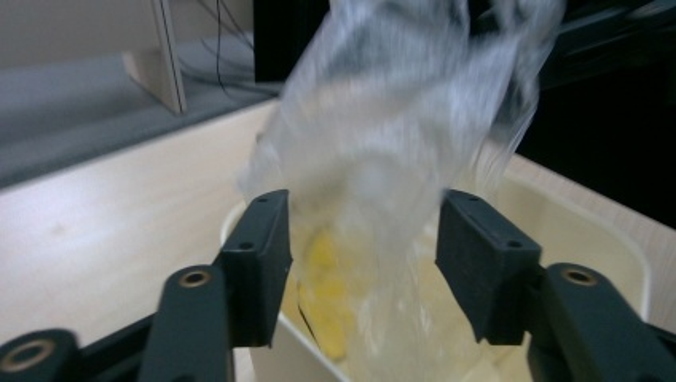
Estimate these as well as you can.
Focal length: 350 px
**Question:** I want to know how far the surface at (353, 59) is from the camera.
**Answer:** around 0.12 m

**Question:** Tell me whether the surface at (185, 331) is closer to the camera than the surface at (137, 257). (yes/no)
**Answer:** yes

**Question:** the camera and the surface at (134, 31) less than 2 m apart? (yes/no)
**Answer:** yes

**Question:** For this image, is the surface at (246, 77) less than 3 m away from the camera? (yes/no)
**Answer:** yes

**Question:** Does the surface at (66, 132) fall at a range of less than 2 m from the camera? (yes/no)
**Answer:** yes

